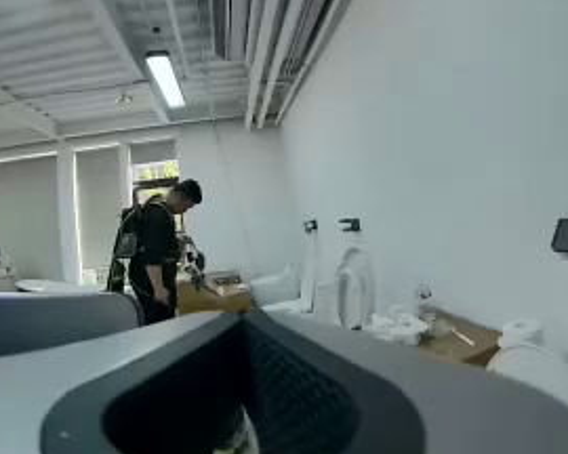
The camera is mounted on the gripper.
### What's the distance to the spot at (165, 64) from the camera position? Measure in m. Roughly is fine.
around 2.2 metres

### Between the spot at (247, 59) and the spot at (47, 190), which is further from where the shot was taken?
the spot at (47, 190)

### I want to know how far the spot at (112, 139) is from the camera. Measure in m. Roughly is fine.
around 4.1 metres

